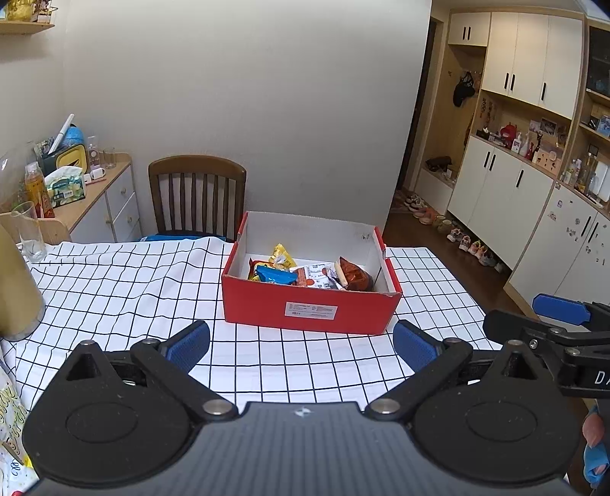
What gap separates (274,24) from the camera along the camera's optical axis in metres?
0.86

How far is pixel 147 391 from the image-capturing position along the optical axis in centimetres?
5.9

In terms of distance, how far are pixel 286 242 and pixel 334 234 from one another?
10.5 centimetres

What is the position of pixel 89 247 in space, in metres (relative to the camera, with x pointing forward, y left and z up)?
(0.575, 0.535, 0.017)

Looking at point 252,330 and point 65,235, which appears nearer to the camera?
point 252,330

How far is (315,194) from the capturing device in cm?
136.7

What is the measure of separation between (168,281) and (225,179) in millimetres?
728

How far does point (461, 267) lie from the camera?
2.14 m

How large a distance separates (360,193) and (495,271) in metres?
1.66

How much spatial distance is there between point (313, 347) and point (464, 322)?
340 mm

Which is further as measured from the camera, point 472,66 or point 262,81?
point 472,66

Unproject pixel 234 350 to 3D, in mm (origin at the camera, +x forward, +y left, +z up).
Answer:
(433, 108, -154)

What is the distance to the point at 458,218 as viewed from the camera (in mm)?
2436

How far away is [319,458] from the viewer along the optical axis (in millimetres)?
44

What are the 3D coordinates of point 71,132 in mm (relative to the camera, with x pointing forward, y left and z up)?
(811, 955, 506)

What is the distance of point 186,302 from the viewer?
1.637ft

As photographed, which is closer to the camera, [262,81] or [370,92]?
[262,81]

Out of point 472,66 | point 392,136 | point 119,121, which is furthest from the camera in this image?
point 472,66

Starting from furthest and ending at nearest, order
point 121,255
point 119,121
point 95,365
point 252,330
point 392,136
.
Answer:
point 392,136 > point 119,121 > point 121,255 > point 252,330 > point 95,365

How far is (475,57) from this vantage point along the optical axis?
6.725 feet

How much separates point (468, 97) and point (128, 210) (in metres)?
3.25

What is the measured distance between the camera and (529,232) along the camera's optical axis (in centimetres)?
162.5

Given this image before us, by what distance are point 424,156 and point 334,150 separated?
2139mm
